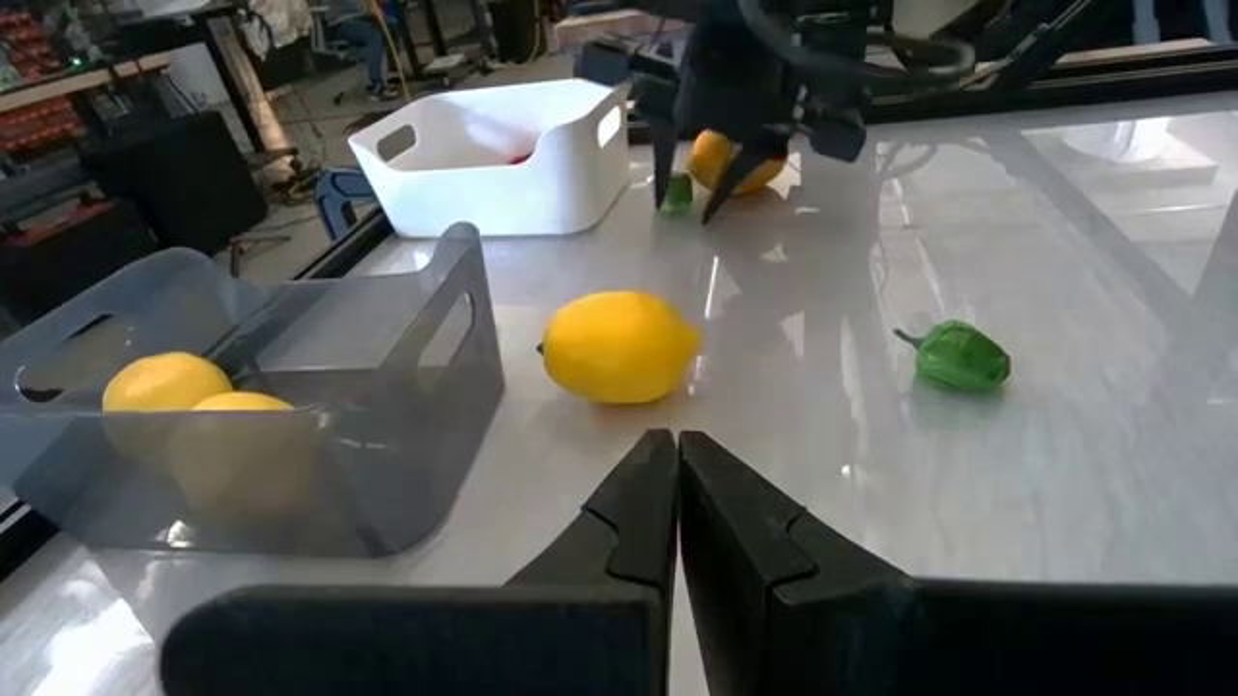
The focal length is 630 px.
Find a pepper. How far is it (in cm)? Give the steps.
Location: (960, 358)
Edge pixels: (952, 321), (952, 389)
Size in pixels = 389 - 321 = 68 px
True size ~ 2.8 cm
Depth = focal length * true size / size in pixels = 630 * 2.8 / 68 = 25.9 cm
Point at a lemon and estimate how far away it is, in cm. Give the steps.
Location: (621, 341)
Edge pixels: (542, 348), (697, 348)
Size in pixels = 697 - 542 = 155 px
True size ~ 6.9 cm
Depth = focal length * true size / size in pixels = 630 * 6.9 / 155 = 28.0 cm
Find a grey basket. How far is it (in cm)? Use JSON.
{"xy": [324, 480], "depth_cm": 21.6}
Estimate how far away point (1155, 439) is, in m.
0.230
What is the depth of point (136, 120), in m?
3.021
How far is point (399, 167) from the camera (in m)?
0.516
